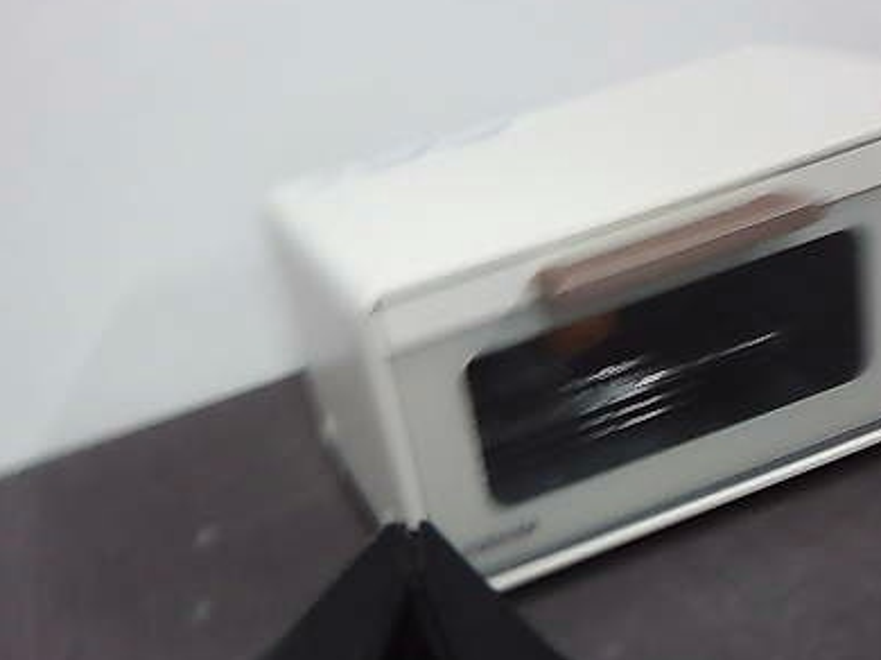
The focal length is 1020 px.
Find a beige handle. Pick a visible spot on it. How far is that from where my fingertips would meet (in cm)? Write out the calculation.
Where the fingertips would meet: pixel (415, 595), depth: about 12.3 cm
Beige handle: pixel (775, 213), depth: about 47.3 cm
Ahead = object depth - fingertip depth = 47.3 - 12.3 = 35.0 cm
Right of the fingertips: about 16.8 cm
Down from the fingertips: about -9.2 cm
Distance = sqrt(ahead^2 + right^2 + down^2) = sqrt(35.0^2 + 16.8^2 + (-9.2)^2) = 39.9 cm
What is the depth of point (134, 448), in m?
0.760
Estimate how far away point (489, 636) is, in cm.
9.7
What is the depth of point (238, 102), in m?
0.752
